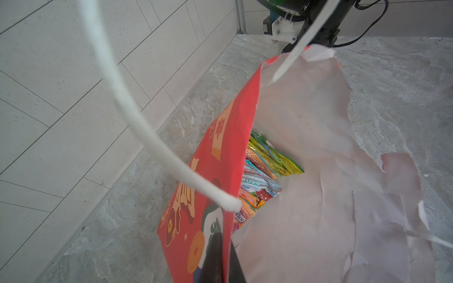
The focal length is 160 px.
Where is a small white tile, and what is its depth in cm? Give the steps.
Position in the image: (57, 236)
Edge pixels: (42, 223), (65, 244)
Size in pixels = √((65 − 42)² + (244 − 223)²) = 31 px
Real size ≈ 8.0 cm
Distance = focal length × real size / size in pixels = 160 × 8.0 / 31 = 41.3 cm
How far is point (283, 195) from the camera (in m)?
0.324
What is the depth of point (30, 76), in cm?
30.1
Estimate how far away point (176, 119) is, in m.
0.534
